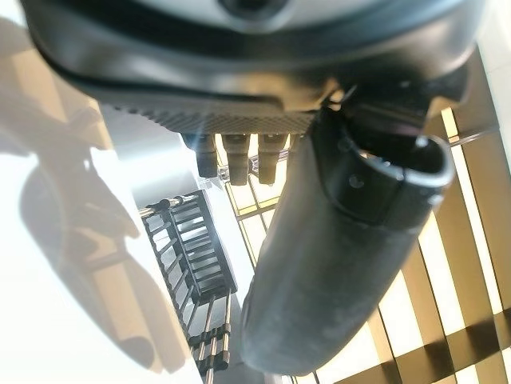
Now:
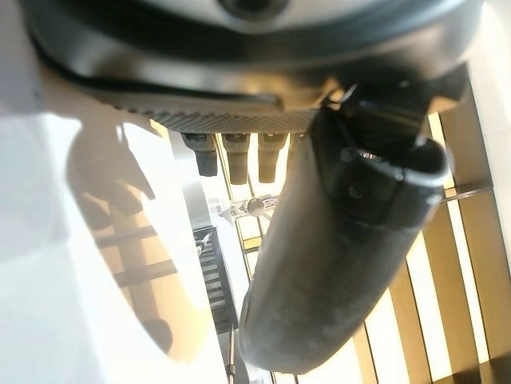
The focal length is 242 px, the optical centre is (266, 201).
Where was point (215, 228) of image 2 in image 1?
[201, 191]
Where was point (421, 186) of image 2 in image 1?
on the gripper
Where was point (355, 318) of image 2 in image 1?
on the gripper
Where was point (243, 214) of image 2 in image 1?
hidden
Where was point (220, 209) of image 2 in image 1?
hidden
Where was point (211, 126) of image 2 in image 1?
on the gripper
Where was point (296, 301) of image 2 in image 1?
on the gripper
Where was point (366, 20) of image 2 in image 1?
on the gripper
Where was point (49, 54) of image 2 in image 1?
on the gripper
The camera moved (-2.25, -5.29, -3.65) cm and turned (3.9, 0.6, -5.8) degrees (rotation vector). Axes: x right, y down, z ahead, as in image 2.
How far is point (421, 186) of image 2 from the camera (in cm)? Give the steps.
Same point in image 1: it moves with the camera, so can't triangulate
Depth by eye ~ 4.5 cm
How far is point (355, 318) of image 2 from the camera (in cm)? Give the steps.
Same point in image 1: it moves with the camera, so can't triangulate
Depth by eye ~ 6.4 cm
